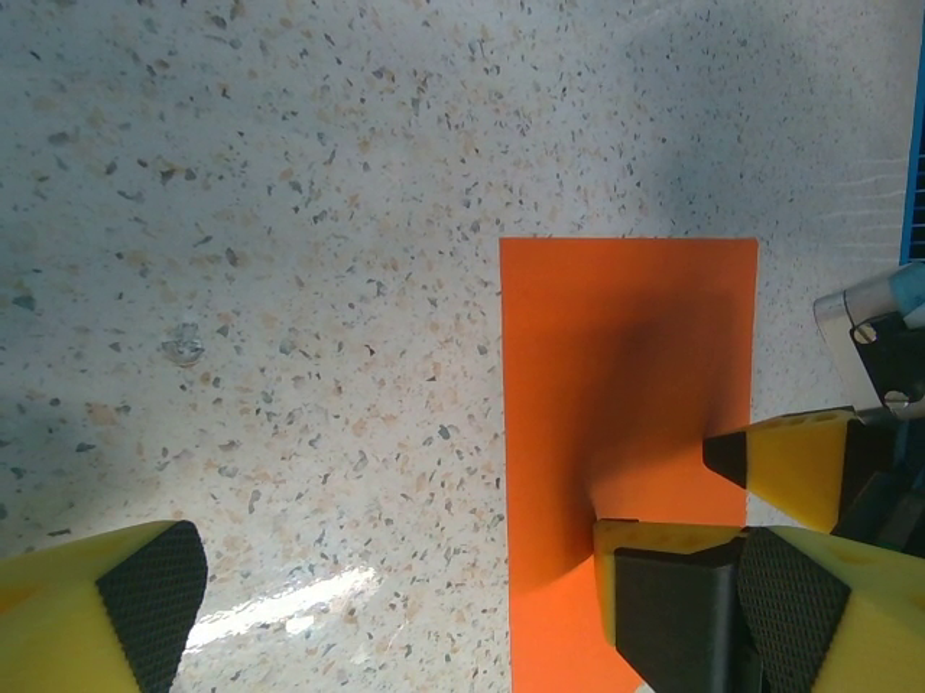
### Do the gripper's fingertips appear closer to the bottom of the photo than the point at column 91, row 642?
No.

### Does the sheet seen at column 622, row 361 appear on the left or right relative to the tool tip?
From what I can see, right.

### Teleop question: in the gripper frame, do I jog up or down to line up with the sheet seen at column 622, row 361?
It's down.

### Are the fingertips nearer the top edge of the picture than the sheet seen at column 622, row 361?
No.

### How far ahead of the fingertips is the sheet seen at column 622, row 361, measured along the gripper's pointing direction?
12.4 cm or so.

